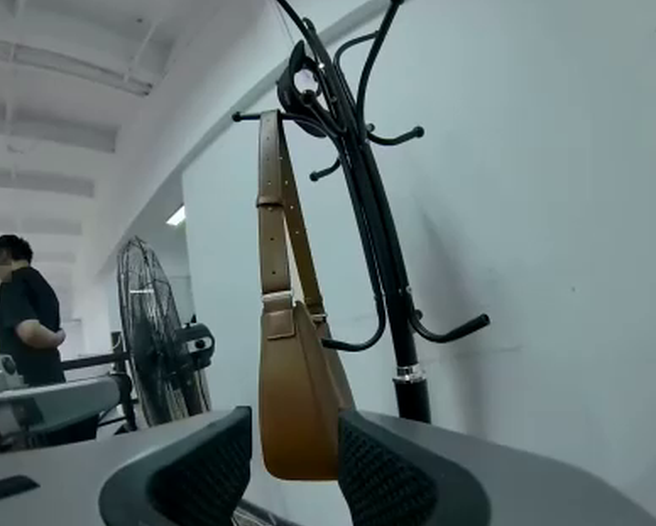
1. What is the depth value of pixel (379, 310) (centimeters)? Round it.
~38 cm
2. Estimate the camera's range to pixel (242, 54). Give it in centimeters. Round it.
~113 cm
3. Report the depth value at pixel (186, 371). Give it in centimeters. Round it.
~69 cm
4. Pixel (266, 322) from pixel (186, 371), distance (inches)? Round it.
~24 in
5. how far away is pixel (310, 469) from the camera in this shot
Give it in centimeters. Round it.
~23 cm
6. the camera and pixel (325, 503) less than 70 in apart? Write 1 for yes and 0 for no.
1
